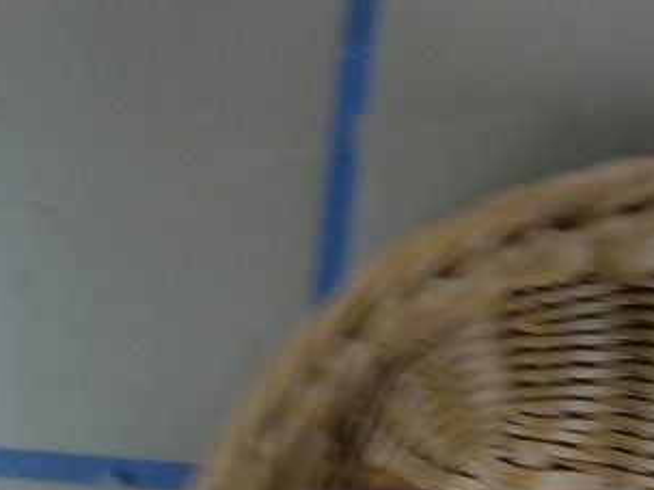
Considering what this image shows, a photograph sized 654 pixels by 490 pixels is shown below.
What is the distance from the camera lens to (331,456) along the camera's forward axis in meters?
0.28

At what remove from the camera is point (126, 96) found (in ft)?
0.95

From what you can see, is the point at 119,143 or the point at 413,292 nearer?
the point at 413,292

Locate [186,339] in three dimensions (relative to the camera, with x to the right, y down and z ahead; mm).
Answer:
(-42, 28, 300)

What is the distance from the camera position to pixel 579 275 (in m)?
0.27

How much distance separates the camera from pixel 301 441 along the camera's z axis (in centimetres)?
28.1

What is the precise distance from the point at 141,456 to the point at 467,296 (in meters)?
0.11

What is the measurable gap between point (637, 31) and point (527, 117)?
38 mm

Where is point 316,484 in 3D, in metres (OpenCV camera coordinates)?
(-0.003, 0.069, 0.285)

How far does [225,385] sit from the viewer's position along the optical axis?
0.30 metres

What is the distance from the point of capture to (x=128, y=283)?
0.30 m

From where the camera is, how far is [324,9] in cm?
28.9

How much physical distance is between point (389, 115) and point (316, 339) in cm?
6.9

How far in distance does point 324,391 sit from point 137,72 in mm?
105

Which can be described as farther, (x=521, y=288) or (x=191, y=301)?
(x=191, y=301)

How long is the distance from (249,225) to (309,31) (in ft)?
0.19

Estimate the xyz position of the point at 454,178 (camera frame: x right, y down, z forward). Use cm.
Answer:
(3.7, -1.9, 29.6)

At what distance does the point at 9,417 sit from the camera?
0.30 m

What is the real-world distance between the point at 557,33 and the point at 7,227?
6.60 inches

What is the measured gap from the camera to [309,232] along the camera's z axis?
11.67 inches
